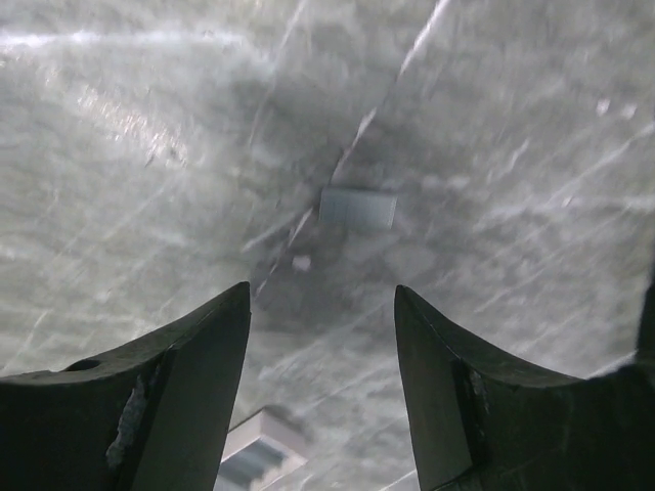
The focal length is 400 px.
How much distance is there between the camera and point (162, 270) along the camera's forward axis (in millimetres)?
150

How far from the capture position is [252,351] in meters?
0.171

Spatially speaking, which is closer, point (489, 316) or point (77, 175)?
point (77, 175)

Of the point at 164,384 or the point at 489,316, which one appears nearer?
the point at 164,384

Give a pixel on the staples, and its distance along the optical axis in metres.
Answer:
(356, 208), 0.147 metres

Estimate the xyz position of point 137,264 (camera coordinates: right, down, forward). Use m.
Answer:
(-0.073, 0.008, 0.148)

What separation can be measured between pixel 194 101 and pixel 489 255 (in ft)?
0.403

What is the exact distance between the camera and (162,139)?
130 mm

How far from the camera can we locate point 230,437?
0.190 m

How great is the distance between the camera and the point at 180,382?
0.275 ft

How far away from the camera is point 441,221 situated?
0.504ft

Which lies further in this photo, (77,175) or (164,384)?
(77,175)

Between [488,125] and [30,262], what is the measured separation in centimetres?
17.0

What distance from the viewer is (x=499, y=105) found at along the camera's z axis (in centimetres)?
13.7

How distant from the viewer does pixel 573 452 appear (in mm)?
41

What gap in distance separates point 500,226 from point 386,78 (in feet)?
0.239

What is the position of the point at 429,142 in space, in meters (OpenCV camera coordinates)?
(0.033, -0.035, 0.140)

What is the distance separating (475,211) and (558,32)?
0.210ft
